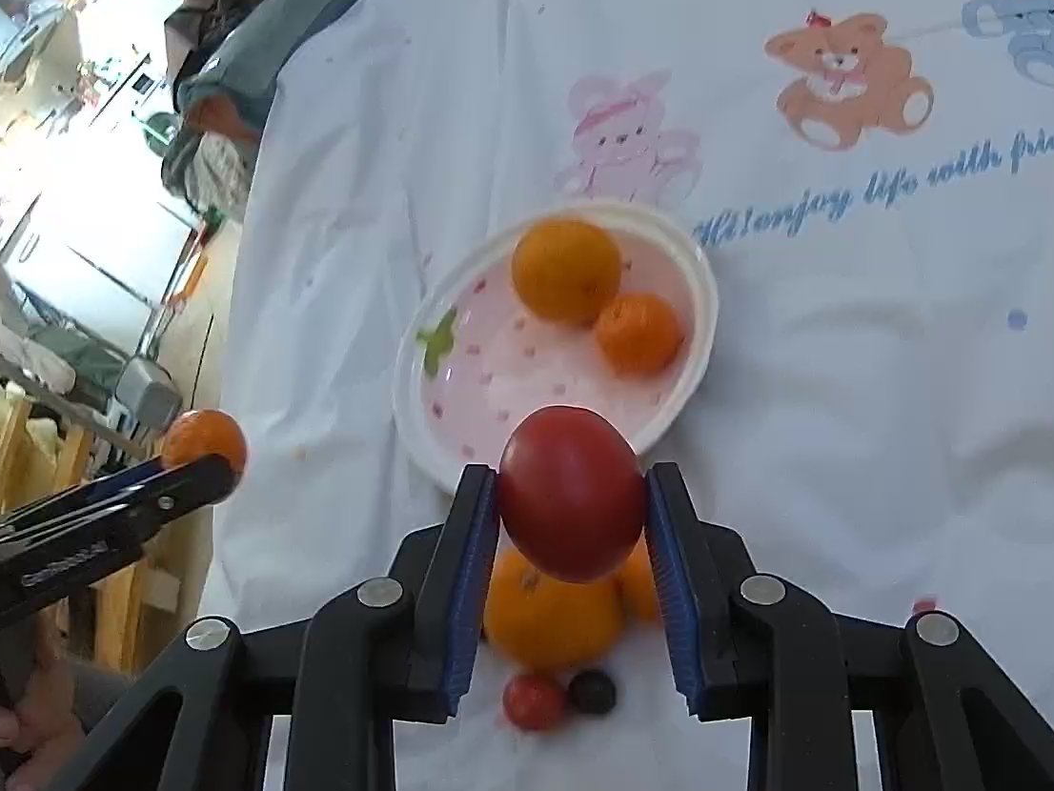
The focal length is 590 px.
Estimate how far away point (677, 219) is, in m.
0.35
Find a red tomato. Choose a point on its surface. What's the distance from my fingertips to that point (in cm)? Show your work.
Where the fingertips would meet: at (576, 494), depth ≈ 12.9 cm
Red tomato: at (571, 479), depth ≈ 10.8 cm
Forward = object depth - fingertip depth = 10.8 - 12.9 = -2.1 cm
Right of the fingertips ≈ -0.1 cm
Down from the fingertips ≈ -0.9 cm
Total distance = √(forward² + right² + down²) = √((-2.1)² + (-0.1)² + (-0.9)²) = 2.3 cm
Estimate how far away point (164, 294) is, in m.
2.18
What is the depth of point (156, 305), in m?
2.13
